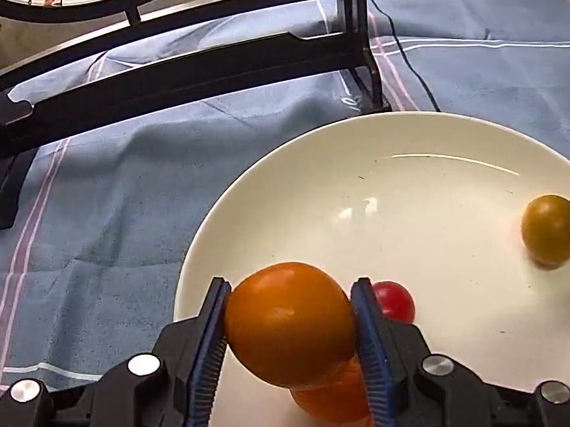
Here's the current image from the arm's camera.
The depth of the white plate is 0.244 meters.
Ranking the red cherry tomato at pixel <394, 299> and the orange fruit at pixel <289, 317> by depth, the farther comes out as the red cherry tomato.
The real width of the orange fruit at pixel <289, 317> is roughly 0.034 meters.
